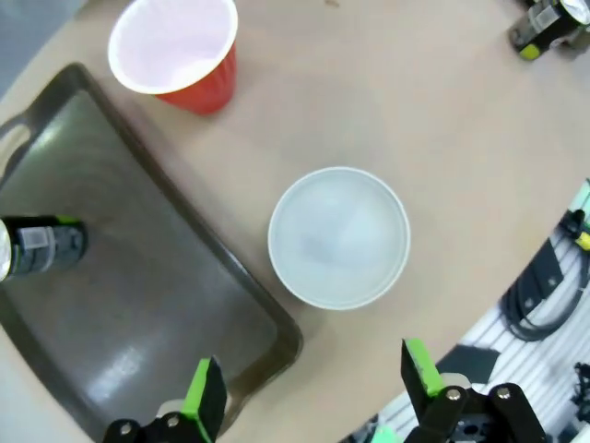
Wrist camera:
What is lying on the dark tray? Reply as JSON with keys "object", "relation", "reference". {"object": "dark can", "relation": "on", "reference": "dark tray"}
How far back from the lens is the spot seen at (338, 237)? approximately 11.6 inches
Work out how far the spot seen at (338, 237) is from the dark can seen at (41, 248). approximately 10.2 inches
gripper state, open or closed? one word Open
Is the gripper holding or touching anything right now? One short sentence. The gripper isn't holding anything.
